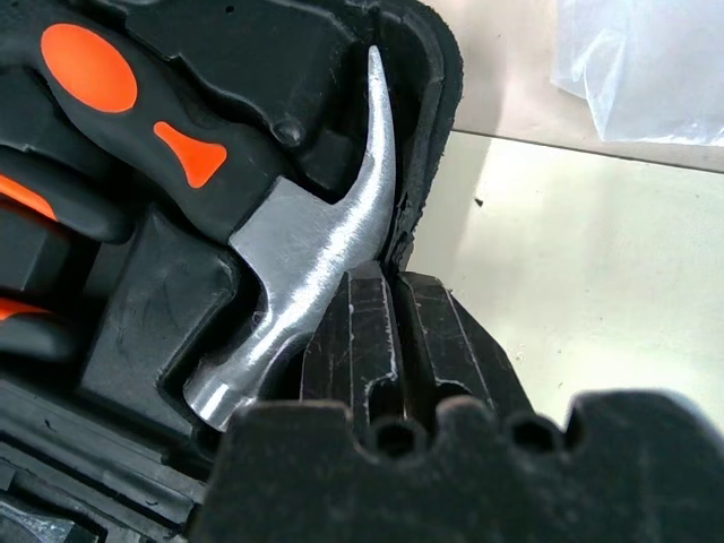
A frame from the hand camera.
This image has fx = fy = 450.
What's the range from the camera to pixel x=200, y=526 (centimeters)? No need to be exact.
That's 5 centimeters.
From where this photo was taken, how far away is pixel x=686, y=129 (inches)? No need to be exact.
5 inches from the camera.
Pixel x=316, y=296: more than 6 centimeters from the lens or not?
yep
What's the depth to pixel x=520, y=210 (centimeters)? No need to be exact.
I'd estimate 12 centimeters.
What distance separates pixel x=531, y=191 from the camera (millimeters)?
Close to 124 millimeters.
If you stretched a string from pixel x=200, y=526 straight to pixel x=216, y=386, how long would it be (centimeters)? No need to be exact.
roughly 7 centimeters
